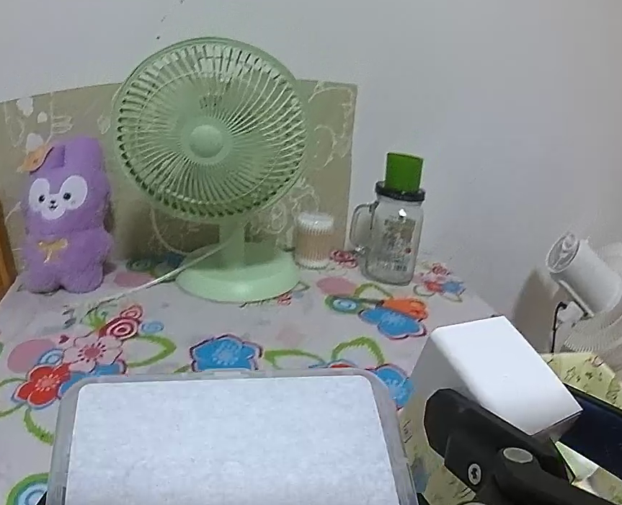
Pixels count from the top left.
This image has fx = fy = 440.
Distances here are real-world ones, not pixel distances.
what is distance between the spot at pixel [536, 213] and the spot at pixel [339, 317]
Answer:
The distance separating the spot at pixel [536, 213] and the spot at pixel [339, 317] is roughly 57.3 cm.
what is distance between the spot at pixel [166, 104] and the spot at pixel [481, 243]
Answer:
The distance separating the spot at pixel [166, 104] and the spot at pixel [481, 243] is roughly 65.0 cm.
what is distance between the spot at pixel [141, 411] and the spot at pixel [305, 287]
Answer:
The distance separating the spot at pixel [141, 411] and the spot at pixel [305, 287] is roughly 51.7 cm.
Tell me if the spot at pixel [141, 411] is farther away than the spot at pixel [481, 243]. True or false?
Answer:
false
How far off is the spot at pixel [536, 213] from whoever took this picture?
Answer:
The distance from the camera to the spot at pixel [536, 213] is 85.5 cm.
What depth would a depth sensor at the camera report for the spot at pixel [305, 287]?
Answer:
The image puts the spot at pixel [305, 287] at a depth of 60.7 cm.
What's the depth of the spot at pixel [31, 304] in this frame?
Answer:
The estimated depth of the spot at pixel [31, 304] from the camera is 51.4 cm.
